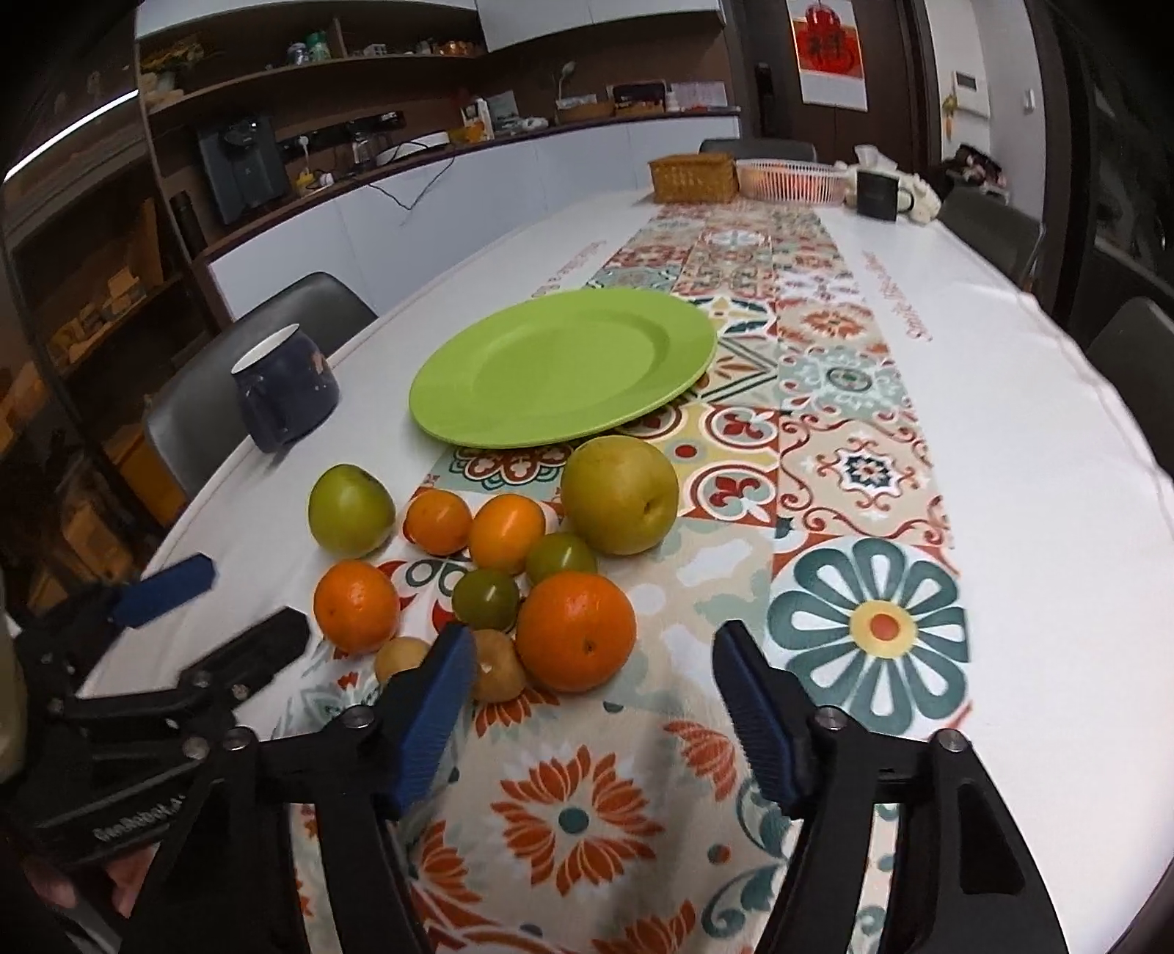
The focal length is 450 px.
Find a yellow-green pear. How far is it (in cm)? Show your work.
Position in the image: (621, 494)
Edge pixels: (620, 435), (620, 556)
Span in pixels = 556 - 435 = 121 px
Real span ≈ 4.7 cm
Depth = focal length · real span / span in pixels = 450 · 4.7 / 121 = 17.5 cm
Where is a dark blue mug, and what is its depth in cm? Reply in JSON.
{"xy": [285, 388], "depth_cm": 30.2}
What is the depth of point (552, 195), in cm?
170.4
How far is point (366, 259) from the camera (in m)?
0.958
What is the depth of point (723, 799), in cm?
12.0
